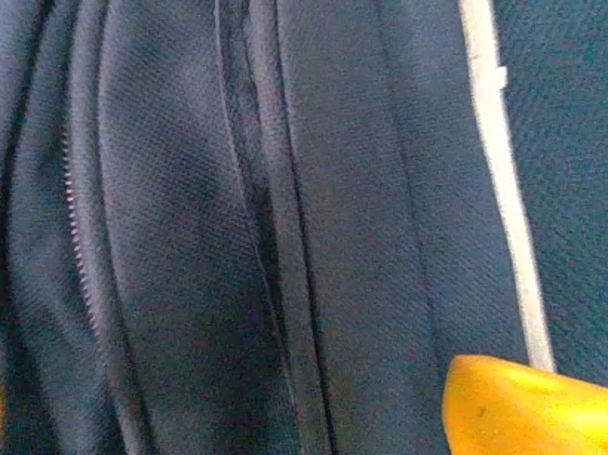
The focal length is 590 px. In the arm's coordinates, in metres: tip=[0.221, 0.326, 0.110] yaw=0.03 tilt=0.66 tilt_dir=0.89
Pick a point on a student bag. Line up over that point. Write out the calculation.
Student bag: at (338, 101)
Spot straight below the gripper: (187, 362)
Gap right in the image ≈ 0.025 m
Gap up in the image ≈ 0.047 m
Image right, in the arm's axes = (cos(yaw), sin(yaw)) = (cos(0.03), sin(0.03)) = (1.000, 0.030)
Image up, in the arm's axes = (-sin(yaw), cos(yaw)) = (-0.030, 1.000)
Move = gap right × image right + gap up × image up = 0.025 × (1.000, 0.030) + 0.047 × (-0.030, 1.000) = (0.024, 0.048) m
Goal = tip + move = (0.221, 0.326) + (0.024, 0.048) = (0.245, 0.374) m
Distance to move = √(0.024² + 0.048²) = 0.054 m
Already lined up (within 0.02 m)? 0.054 ≥ 0.02, so no
